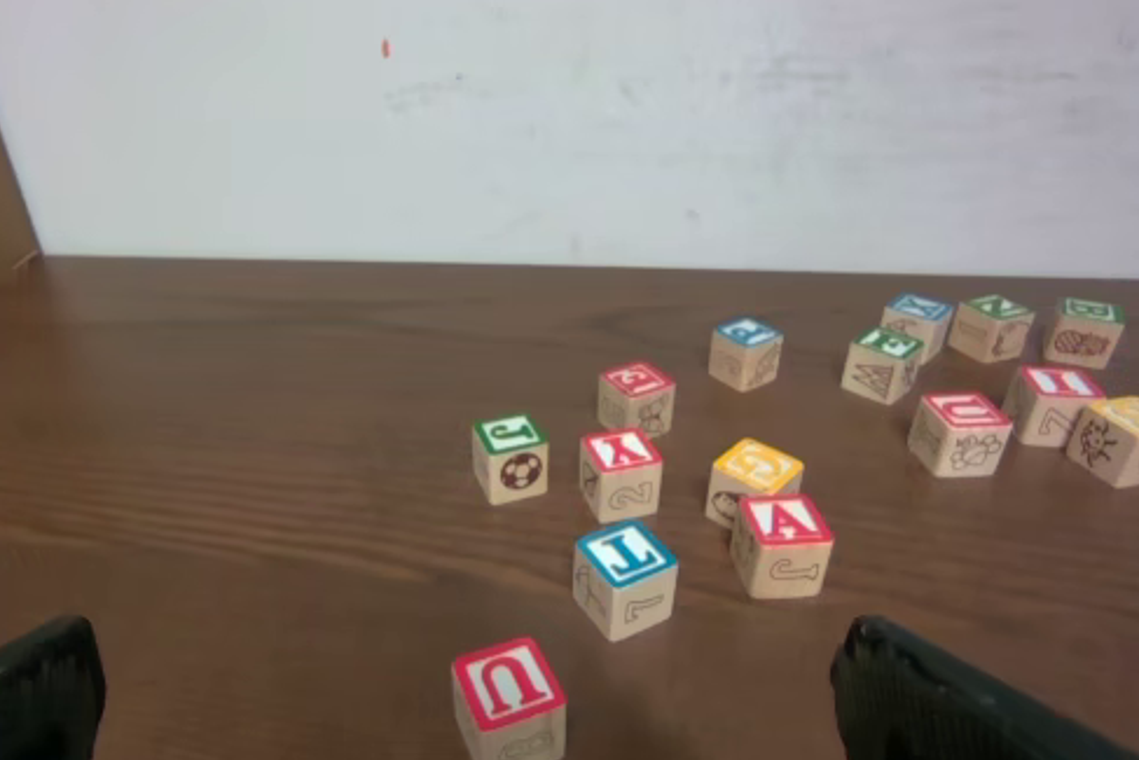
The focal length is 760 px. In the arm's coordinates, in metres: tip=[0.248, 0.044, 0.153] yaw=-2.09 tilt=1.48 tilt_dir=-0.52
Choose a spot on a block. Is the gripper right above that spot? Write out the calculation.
Block: pixel (506, 686)
Where the gripper would land: below the picture
Offset right in the picture ≈ 0.010 m
Offset up in the picture ≈ 0.099 m
Picture right, in the arm's axes = (cos(yaw), sin(yaw)) = (cos(-2.09), sin(-2.09)) = (-0.496, -0.868)
Picture up, in the arm's axes = (-sin(yaw), cos(yaw)) = (0.868, -0.496)
Move = offset right × picture right + offset up × picture up = 0.010 × (-0.496, -0.868) + 0.099 × (0.868, -0.496) = (0.081, -0.058) m
New position = tip + move = (0.248, 0.044) + (0.081, -0.058) = (0.329, -0.014) m
Length of the move = √(0.081² + (-0.058)²) = 0.100 m
Lined up (within 0.02 m)? 0.100 ≥ 0.02, so no
